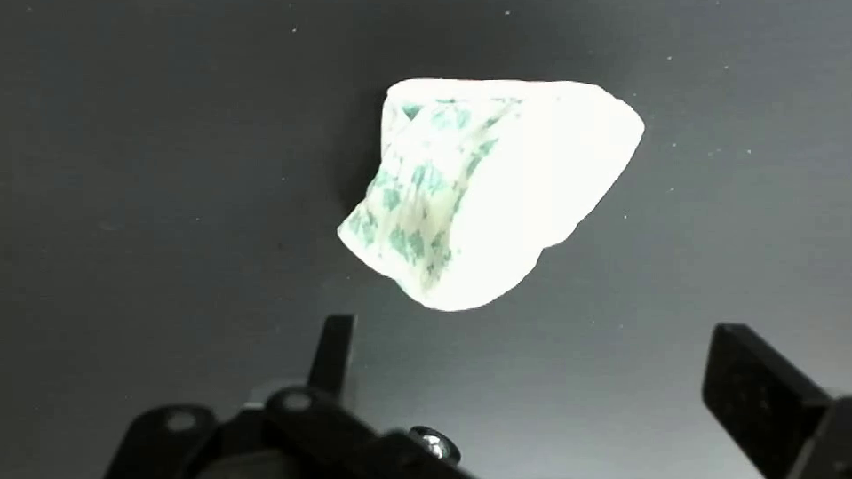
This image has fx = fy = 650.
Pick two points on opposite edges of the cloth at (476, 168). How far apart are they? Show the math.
Actual size ≈ 14.5 cm
Endpoints: (394, 280), (541, 82)
Size in the image = √((541 − 394)² + (280 − 82)²) = 247 px
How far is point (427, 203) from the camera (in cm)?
35.3
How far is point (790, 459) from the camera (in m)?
0.13
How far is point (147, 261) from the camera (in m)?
0.46
